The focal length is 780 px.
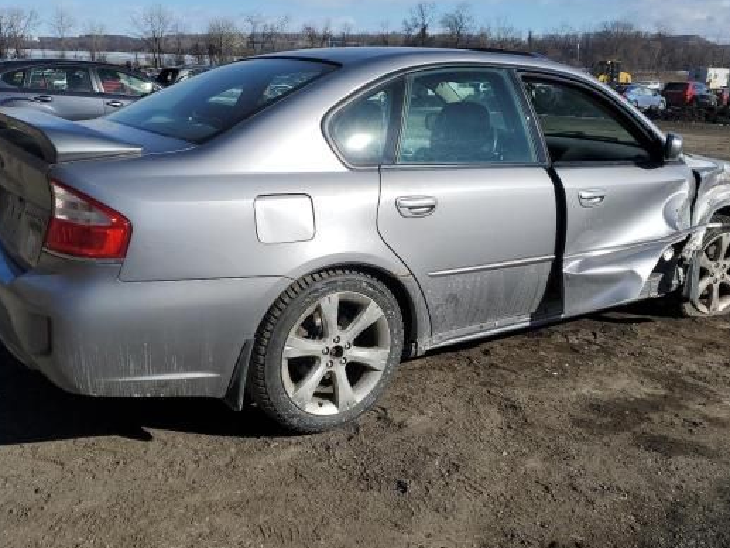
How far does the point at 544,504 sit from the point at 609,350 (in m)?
1.86

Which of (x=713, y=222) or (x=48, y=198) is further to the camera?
(x=713, y=222)

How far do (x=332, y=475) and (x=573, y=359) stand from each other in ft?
6.19

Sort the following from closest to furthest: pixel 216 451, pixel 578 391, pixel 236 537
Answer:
pixel 236 537 → pixel 216 451 → pixel 578 391

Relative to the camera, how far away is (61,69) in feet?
39.1

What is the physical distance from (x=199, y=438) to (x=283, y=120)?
140 centimetres

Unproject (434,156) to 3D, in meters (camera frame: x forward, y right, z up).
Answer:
(3.63, 0.32, 0.55)

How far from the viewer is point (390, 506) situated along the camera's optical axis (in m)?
2.87

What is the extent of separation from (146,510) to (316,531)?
24.9 inches

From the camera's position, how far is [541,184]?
3.90 metres

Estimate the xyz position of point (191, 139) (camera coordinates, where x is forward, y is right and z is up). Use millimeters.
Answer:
(3255, -725, 563)

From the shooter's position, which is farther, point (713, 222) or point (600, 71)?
point (600, 71)

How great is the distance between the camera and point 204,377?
10.0 ft

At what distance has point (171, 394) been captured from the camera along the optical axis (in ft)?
9.97

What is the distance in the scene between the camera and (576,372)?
422 centimetres

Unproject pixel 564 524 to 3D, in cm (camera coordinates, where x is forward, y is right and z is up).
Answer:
(279, 71, -90)

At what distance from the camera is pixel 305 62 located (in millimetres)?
3796

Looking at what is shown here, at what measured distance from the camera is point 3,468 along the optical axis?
121 inches

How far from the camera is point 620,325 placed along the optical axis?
499cm

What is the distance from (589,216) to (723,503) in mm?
1660

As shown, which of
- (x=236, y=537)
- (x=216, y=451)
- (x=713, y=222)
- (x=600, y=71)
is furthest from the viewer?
(x=600, y=71)

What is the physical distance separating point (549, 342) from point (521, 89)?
153 centimetres
